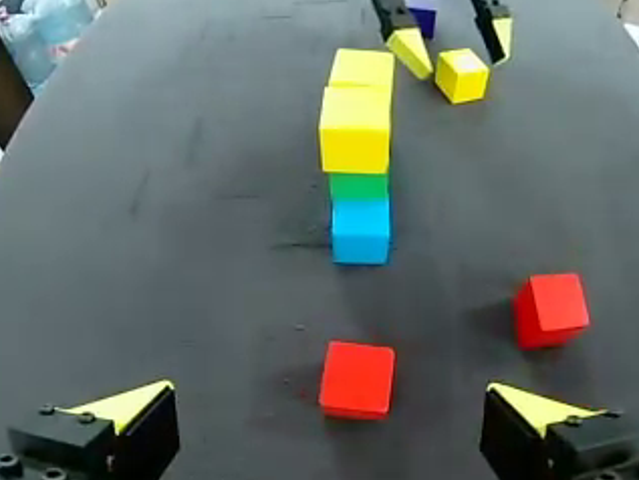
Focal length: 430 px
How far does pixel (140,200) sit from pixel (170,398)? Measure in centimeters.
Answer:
21.0 centimeters
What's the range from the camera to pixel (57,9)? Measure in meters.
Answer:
Its depth is about 1.441 meters.
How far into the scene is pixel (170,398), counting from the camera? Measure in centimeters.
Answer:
About 10.0 centimeters.
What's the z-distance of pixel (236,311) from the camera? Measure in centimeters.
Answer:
It's 23.2 centimeters away.
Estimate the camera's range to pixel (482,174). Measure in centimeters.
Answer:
Estimated at 27.2 centimeters.
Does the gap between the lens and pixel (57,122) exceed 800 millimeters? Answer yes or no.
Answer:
no
